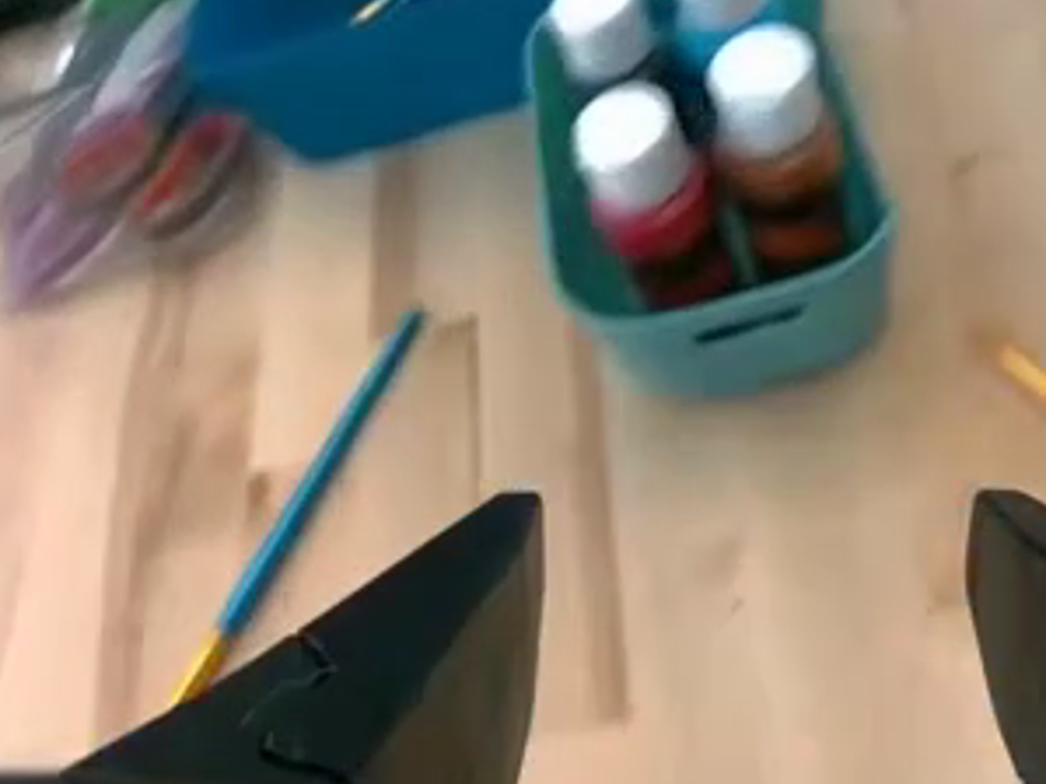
the bottle at (641,169) - width: 0.03 m.
